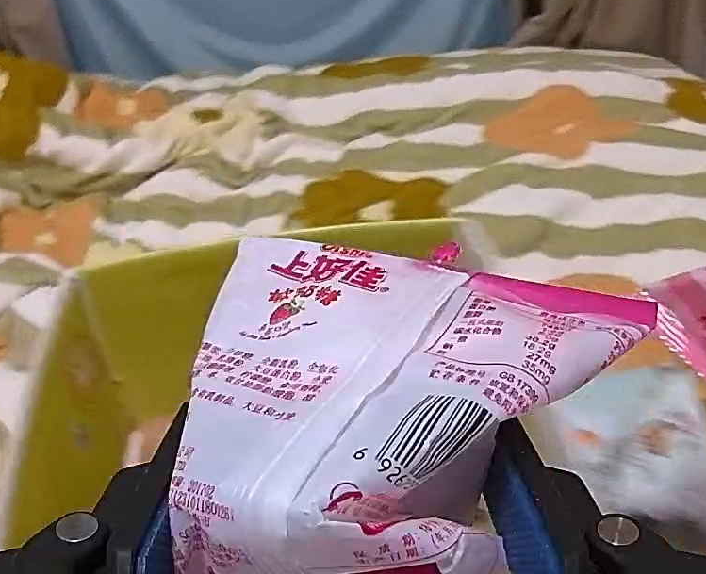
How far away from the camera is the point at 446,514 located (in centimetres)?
10.3

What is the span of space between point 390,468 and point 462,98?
42.76 inches

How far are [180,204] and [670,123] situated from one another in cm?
93.4

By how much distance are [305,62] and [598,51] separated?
30.00 inches

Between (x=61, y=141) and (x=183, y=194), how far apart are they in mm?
271

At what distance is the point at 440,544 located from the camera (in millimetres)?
95

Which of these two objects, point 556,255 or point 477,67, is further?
point 477,67

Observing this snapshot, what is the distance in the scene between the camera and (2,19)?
109.6cm

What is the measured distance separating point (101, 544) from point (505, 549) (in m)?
0.07

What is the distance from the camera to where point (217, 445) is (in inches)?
3.73

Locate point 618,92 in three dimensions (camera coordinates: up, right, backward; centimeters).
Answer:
(40.0, 55.0, -106.8)

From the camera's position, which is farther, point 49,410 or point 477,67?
point 477,67

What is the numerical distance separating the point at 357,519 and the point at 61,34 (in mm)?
1486

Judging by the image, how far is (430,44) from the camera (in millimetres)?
1454

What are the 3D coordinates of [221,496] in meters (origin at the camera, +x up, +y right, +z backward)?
(-0.034, -0.022, -0.089)

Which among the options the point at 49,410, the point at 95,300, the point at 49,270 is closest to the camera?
the point at 49,410

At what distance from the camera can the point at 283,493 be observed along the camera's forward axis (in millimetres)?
89

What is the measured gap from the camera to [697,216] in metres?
0.82

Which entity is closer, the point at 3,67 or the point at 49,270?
the point at 49,270

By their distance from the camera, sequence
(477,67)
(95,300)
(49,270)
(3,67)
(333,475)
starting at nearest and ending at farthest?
(333,475)
(95,300)
(49,270)
(3,67)
(477,67)

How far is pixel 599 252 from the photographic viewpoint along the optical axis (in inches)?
30.83

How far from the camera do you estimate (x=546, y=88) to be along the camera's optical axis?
1.08 metres

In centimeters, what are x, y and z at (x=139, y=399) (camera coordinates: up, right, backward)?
(-7.8, -14.7, -38.0)
